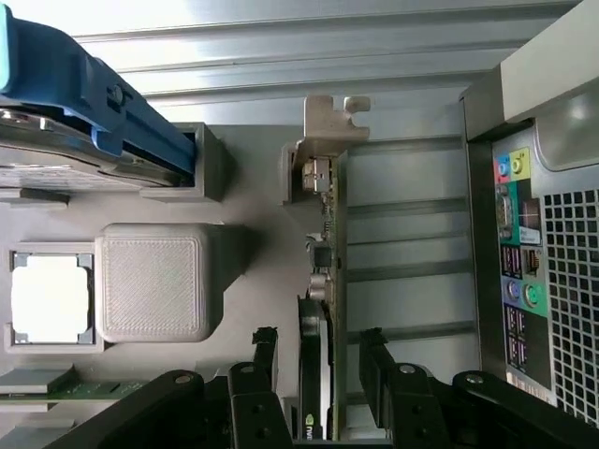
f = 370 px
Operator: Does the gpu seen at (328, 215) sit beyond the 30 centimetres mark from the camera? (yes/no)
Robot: No
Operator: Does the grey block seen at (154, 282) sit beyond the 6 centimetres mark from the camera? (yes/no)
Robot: Yes
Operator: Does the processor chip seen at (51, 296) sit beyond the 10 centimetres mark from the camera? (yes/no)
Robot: Yes
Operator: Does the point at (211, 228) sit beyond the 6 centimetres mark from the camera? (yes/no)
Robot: Yes
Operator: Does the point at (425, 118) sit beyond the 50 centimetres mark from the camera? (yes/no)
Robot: No
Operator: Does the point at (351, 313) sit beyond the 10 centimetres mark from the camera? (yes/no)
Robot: Yes
